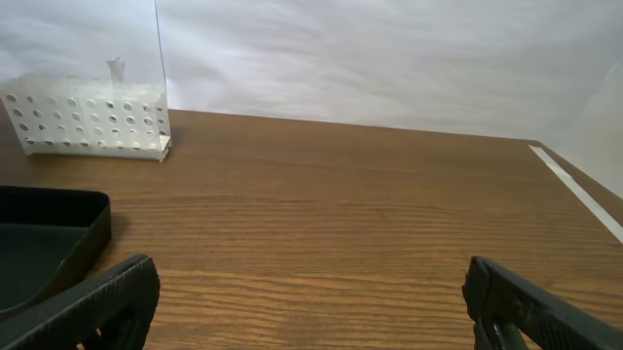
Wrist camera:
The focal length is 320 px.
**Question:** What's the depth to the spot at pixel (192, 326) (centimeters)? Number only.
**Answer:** 25.3

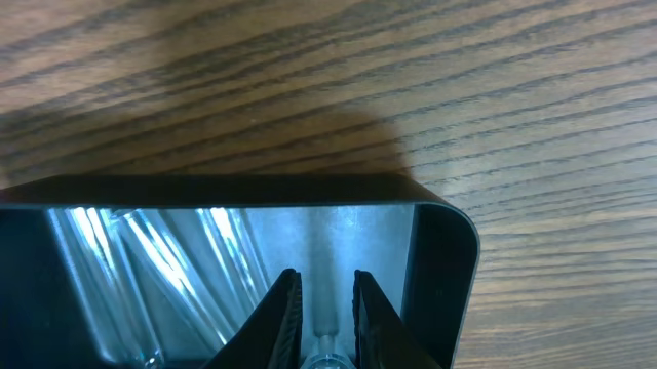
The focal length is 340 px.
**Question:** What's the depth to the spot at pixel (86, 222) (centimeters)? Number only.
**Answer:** 15.0

